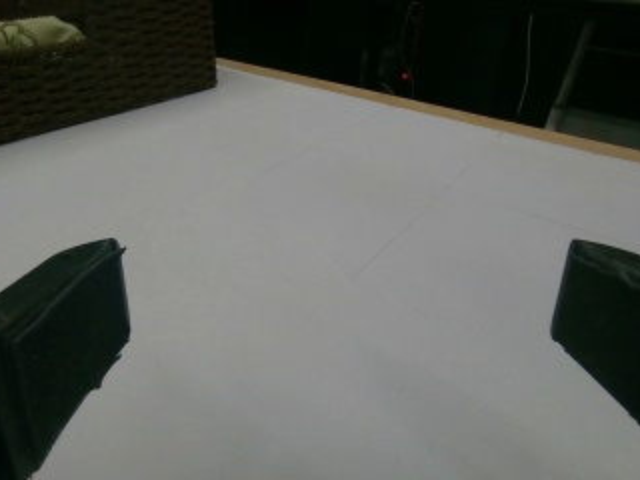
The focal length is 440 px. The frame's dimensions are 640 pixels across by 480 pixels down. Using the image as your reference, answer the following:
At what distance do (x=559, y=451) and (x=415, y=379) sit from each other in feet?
0.174

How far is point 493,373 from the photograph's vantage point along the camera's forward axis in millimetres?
179

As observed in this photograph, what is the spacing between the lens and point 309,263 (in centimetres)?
23.5

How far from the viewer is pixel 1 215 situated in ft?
0.877

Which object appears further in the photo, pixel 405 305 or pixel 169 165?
pixel 169 165

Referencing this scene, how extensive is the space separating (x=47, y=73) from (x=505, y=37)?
152.9cm

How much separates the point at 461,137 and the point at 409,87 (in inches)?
65.78

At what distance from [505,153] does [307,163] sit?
0.575 feet

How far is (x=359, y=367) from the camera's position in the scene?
17.9 cm

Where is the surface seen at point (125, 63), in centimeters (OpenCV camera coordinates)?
(-19.0, -17.2, 41.3)

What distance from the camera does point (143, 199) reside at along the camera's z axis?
0.953 ft

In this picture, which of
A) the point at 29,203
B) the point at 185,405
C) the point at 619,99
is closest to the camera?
the point at 185,405

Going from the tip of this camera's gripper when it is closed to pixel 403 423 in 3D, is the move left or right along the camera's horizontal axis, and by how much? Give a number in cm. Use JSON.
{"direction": "right", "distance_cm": 2.6}

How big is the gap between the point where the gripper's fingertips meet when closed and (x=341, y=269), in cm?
12.0

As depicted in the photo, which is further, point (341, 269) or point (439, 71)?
point (439, 71)

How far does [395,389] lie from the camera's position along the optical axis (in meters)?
0.171

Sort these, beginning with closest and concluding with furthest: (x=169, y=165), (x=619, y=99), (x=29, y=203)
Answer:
(x=29, y=203) < (x=169, y=165) < (x=619, y=99)

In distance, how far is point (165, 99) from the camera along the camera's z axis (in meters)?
0.462

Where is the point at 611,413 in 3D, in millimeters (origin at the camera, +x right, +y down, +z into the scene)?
(109, 65, 167)

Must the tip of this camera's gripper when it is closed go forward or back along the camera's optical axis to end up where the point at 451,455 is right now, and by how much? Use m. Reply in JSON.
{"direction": "forward", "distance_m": 0.036}

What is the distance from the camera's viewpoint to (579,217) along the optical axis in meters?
0.297

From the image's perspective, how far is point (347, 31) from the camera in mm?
1535

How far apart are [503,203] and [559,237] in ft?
0.154

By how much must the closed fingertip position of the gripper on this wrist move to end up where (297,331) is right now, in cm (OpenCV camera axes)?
(-1.5, 3.4, 8.1)

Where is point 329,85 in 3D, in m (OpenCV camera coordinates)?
(0.011, -0.202, 0.567)

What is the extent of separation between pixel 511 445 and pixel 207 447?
0.347ft

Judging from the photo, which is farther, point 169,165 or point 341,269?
point 169,165
